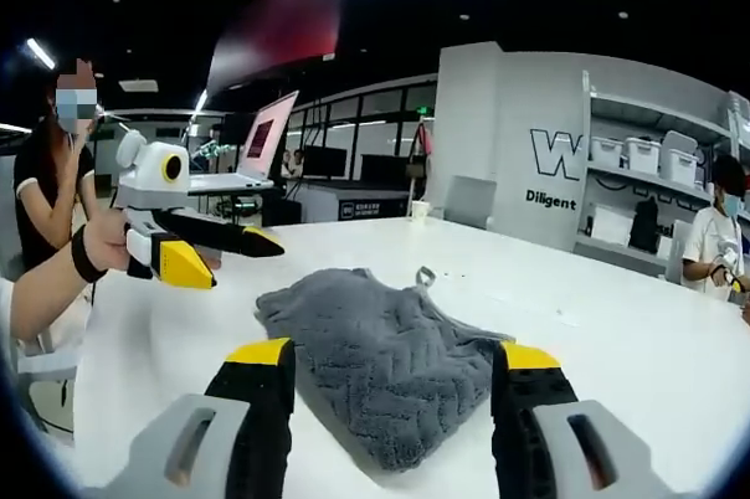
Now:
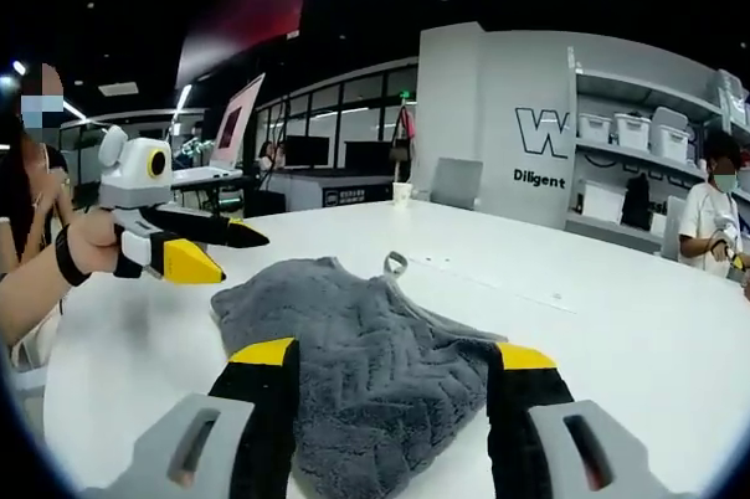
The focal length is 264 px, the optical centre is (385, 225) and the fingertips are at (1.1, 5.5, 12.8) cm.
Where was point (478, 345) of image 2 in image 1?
[492, 343]
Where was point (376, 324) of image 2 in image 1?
[414, 324]
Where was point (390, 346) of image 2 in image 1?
[425, 341]
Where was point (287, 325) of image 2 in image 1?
[340, 323]
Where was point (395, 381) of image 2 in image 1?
[430, 367]
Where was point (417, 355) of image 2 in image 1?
[444, 350]
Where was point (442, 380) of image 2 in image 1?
[465, 368]
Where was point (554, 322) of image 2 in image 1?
[561, 334]
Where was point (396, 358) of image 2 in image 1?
[430, 350]
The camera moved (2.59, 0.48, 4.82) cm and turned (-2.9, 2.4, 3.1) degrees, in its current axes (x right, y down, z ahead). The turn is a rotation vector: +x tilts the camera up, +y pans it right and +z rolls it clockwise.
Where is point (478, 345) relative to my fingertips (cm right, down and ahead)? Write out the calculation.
In image 1: (492, 343)
Lens distortion: too large to triangulate
Estimated depth ≈ 16.1 cm
Right of the camera ≈ 6.4 cm
Down from the camera ≈ 8.3 cm
Offset = (right, down, depth) - fingertips = (6.4, 8.3, 16.1) - (1.1, 5.5, 12.8) = (5.3, 2.8, 3.3) cm
Is that point where the fingertips would close? no
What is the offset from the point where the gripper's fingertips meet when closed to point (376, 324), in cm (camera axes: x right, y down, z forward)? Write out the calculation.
In image 1: (414, 324)
Lens distortion: small
With the camera's turn undone = (414, 324) rotated by (2.9, -2.4, -3.1) degrees = (407, 307)
Parallax in x = 407 - 376 = 31 px
Pixels from centre = 407 - 385 = 22 px
Depth = (focal length · move right - pixels from centre · move ahead) / parallax = (264 · 2.59 - 22 · 4.82) / 31 = (683.76 - 106.04) / 31 = 577.72 / 31 = 18.6 cm
Right of the camera ≈ -0.7 cm
Down from the camera ≈ 7.4 cm
Offset = (right, down, depth) - fingertips = (-0.7, 7.4, 18.6) - (1.1, 5.5, 12.8) = (-1.8, 1.9, 5.8) cm
Is that point where the fingertips would close? no
